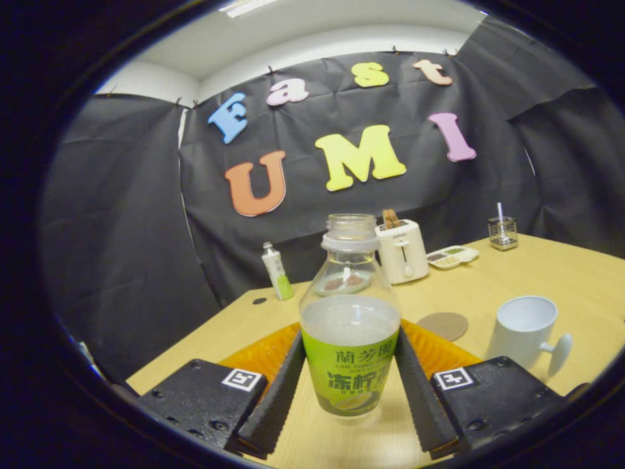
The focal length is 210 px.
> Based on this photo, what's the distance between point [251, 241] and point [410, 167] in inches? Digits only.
30.1
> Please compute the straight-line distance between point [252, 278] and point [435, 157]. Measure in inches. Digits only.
39.9
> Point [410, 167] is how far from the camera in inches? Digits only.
29.5
